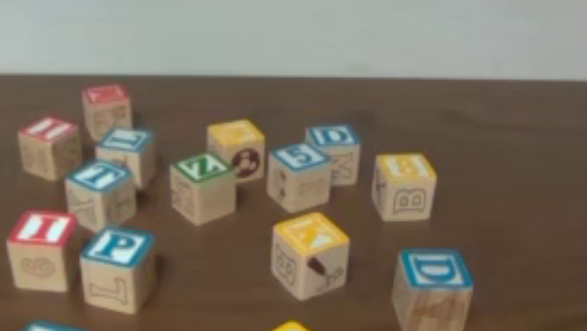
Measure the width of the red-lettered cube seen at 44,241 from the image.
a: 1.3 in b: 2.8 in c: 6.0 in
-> a
